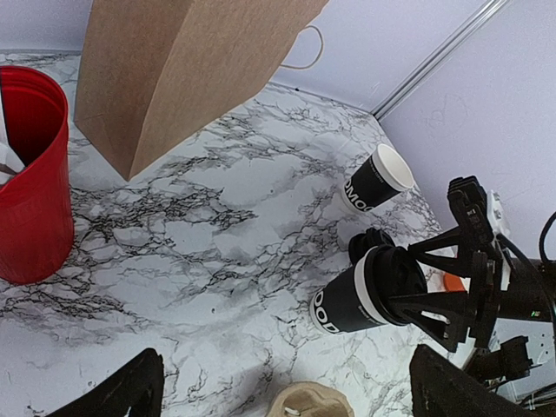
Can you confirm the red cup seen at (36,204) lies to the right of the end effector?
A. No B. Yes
A
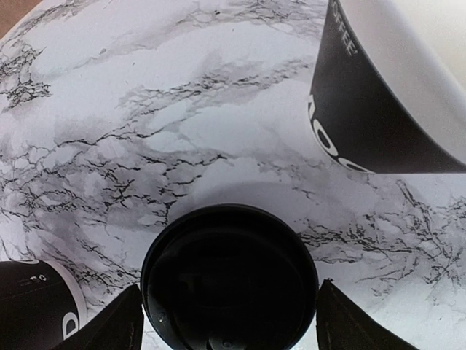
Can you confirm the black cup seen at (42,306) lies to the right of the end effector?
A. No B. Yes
A
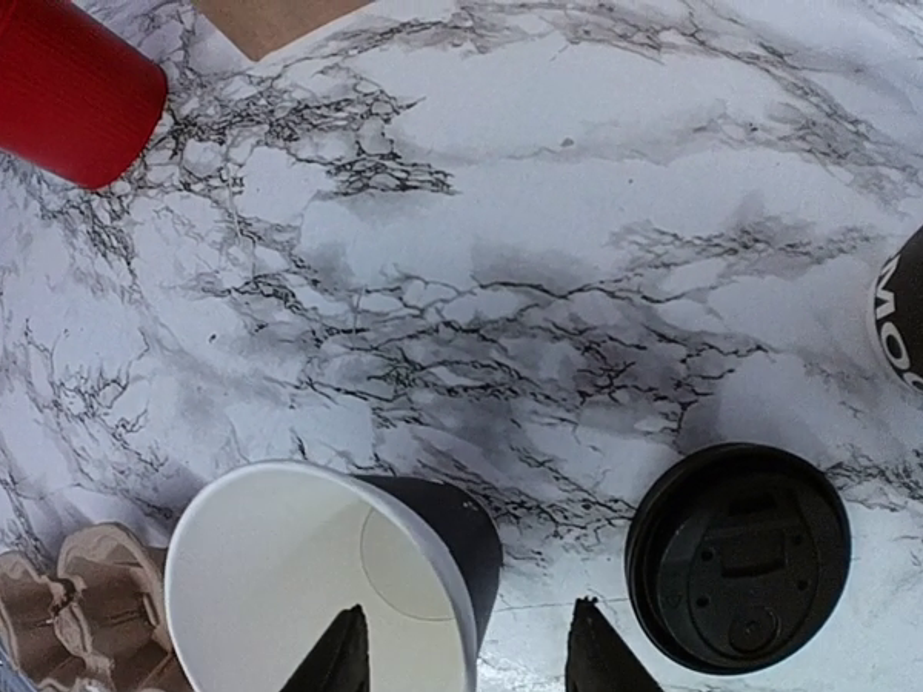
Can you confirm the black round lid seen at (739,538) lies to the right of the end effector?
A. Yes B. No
A
